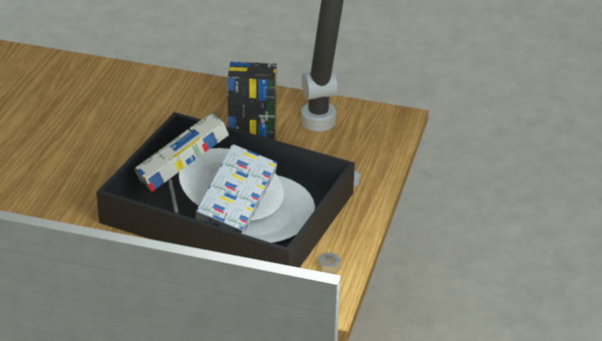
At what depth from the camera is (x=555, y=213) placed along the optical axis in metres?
3.742

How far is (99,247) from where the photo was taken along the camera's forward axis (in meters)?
2.223

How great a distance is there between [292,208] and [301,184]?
0.088 m

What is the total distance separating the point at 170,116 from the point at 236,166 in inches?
10.67

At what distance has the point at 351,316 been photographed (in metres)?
2.412

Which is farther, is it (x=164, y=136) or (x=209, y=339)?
(x=164, y=136)

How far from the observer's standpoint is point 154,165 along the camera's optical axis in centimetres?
260.3

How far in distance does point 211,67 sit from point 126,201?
181.5 centimetres

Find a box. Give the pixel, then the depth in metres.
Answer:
(181, 151), 2.610 metres

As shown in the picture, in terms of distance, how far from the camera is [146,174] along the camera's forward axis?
2.591m

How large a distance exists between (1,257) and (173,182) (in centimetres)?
50.0

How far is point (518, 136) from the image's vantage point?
403.9cm

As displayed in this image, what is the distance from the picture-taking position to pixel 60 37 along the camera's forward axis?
14.604 feet

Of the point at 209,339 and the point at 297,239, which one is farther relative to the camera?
the point at 297,239

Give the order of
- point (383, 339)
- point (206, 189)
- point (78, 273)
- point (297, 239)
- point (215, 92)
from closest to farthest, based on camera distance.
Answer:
point (78, 273) → point (297, 239) → point (206, 189) → point (215, 92) → point (383, 339)

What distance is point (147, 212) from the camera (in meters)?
2.538

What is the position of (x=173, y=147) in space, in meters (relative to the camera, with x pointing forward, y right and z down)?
(2.624, -0.244, -0.044)

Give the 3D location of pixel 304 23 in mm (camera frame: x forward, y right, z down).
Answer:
(4546, 11, -487)
